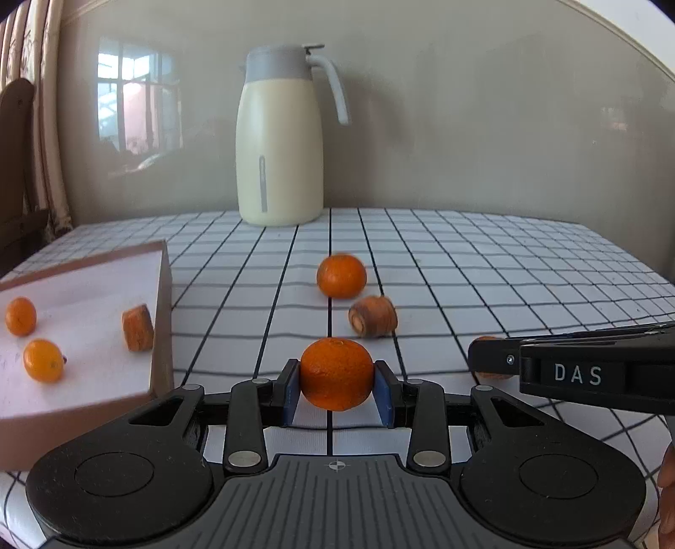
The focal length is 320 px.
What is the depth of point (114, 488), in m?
0.04
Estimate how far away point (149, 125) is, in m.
0.47
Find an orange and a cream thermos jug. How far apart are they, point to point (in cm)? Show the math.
Orange: at (336, 368), depth ≈ 13.3 cm
Cream thermos jug: at (279, 142), depth ≈ 38.6 cm
Gap across the image ≈ 24.7 cm
Depth gap = 38.6 - 13.3 = 25.3 cm
Distance = √(gap across the image² + depth gap²) = √(24.7² + 25.3²) = 35.4 cm
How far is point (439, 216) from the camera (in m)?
0.51
